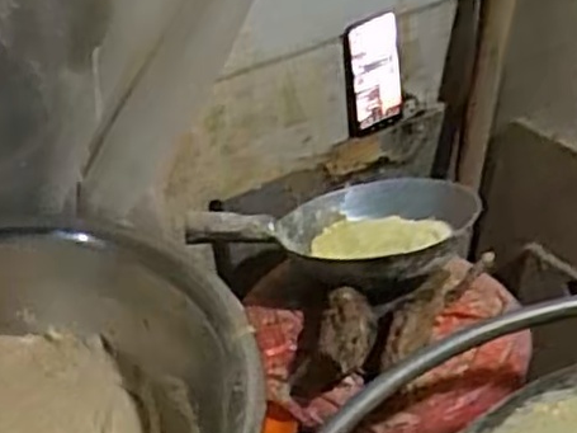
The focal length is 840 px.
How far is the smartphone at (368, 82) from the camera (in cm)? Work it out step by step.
Edges: (368, 17), (376, 131)
Physical size parallel to the image plane ≈ 15.8 cm
Apparent size = √((376 - 368)² + (131 - 17)²) = 114 px
Depth = focal length · physical size / apparent size = 840 · 15.8 / 114 = 116.4 cm
